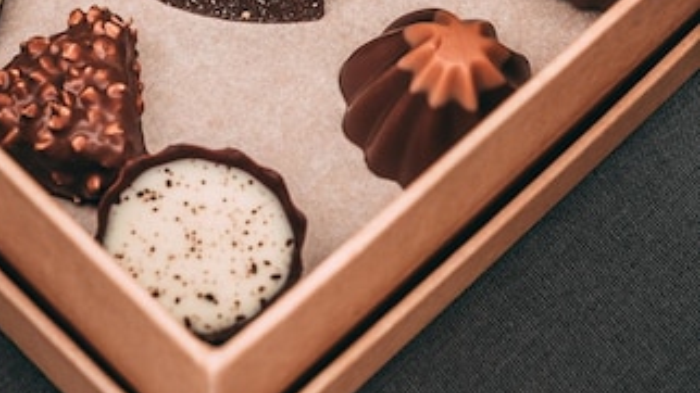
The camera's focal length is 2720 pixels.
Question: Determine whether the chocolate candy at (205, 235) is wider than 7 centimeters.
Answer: nope

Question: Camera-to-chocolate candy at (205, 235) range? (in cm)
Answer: 38.6

